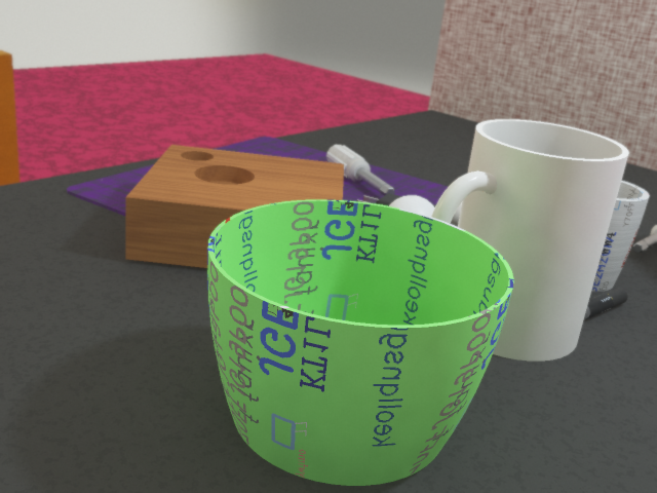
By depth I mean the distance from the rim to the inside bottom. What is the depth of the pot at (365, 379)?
0.077m
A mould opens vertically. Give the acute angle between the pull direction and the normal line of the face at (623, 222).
88°
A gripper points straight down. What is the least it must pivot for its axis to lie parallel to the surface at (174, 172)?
90°
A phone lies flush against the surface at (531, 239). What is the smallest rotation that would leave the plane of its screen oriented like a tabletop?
90°
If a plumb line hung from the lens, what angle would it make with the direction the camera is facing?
67°
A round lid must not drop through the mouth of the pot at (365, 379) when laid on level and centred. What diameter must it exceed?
0.122m
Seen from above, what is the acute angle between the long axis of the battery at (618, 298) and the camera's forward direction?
47°
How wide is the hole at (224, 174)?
0.040m
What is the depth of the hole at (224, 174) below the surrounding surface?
0.012m
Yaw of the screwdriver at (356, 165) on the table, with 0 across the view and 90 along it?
66°
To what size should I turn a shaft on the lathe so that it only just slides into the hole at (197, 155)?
0.023m
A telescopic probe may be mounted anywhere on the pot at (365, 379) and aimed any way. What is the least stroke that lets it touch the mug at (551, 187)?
0.008m
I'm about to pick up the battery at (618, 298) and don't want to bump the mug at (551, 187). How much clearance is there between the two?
0.011m
